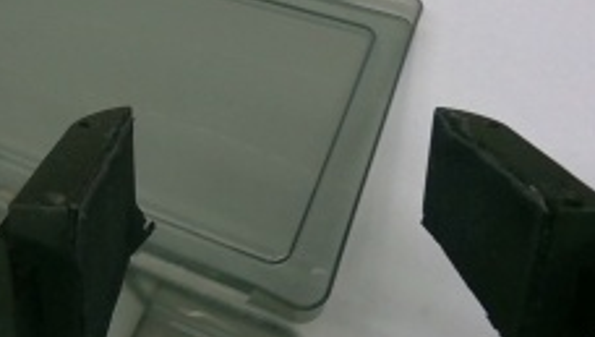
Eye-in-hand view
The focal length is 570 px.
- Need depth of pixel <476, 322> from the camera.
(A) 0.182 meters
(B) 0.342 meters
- A
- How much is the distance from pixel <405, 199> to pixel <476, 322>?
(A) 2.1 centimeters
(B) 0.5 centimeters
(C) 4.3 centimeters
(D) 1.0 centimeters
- C
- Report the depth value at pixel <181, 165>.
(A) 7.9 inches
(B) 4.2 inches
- A
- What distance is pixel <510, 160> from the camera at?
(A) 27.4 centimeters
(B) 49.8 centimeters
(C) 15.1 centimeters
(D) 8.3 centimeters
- D
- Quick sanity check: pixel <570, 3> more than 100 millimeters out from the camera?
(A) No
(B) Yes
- B
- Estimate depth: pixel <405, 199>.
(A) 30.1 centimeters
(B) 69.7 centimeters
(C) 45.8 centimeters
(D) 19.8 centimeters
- D
